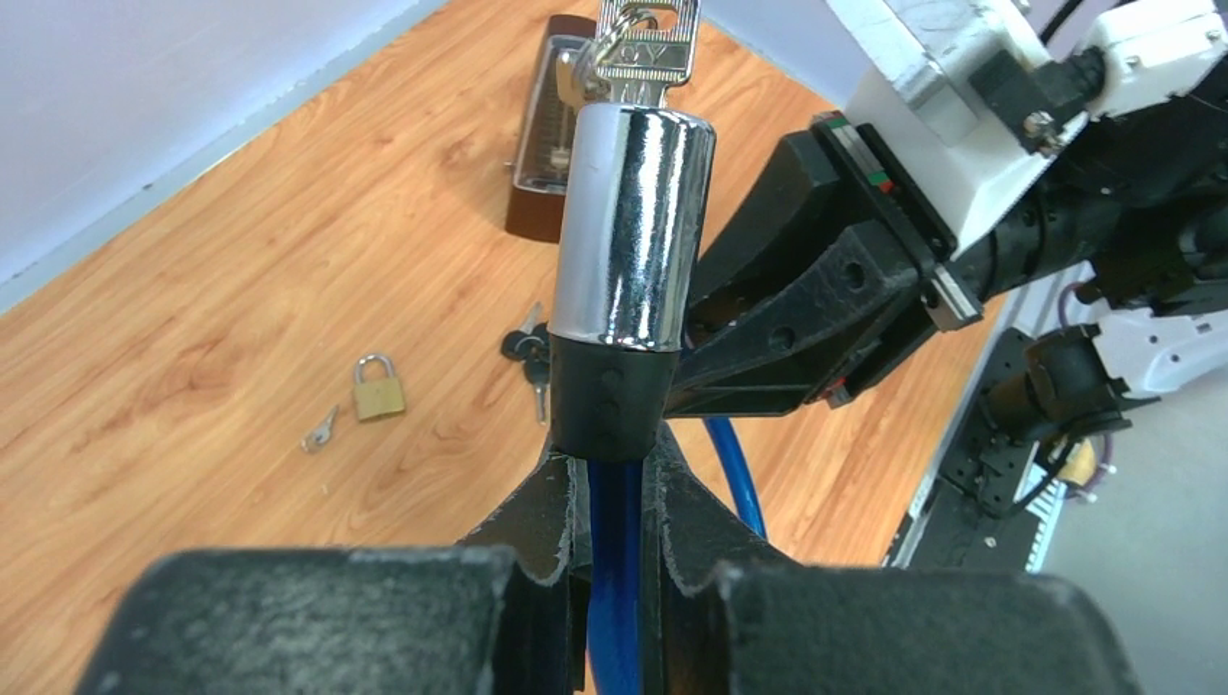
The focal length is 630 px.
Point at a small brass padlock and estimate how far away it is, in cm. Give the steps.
Location: (380, 391)
Edges: (353, 390), (398, 381)
Size in the image = sqrt((398 - 353)**2 + (390 - 381)**2) = 46 px
Real size ~ 3.7 cm
Distance = focal length * real size / size in the image = 630 * 3.7 / 46 = 50.7 cm
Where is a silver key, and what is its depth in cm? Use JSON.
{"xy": [649, 49], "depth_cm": 10.7}
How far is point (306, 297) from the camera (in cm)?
54.7
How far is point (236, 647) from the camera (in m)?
0.031
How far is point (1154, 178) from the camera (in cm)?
18.8
